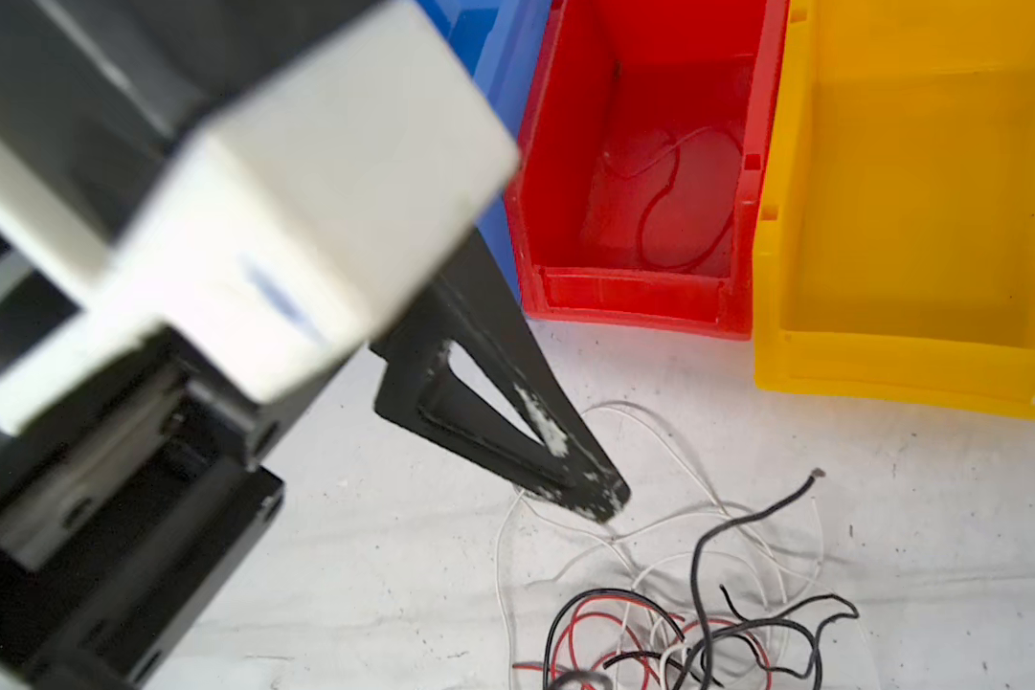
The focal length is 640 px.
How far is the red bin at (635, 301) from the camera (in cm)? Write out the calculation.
Physical span ≈ 12.0 cm
Edge pixels: (529, 100), (772, 129)
Span in pixels = √((772 - 529)² + (129 - 100)²) = 245 px
Distance from the camera = focal length · physical span / span in pixels = 640 · 12.0 / 245 = 31.3 cm
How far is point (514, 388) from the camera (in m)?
0.146
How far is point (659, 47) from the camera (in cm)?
38.5
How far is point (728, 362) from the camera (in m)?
0.332
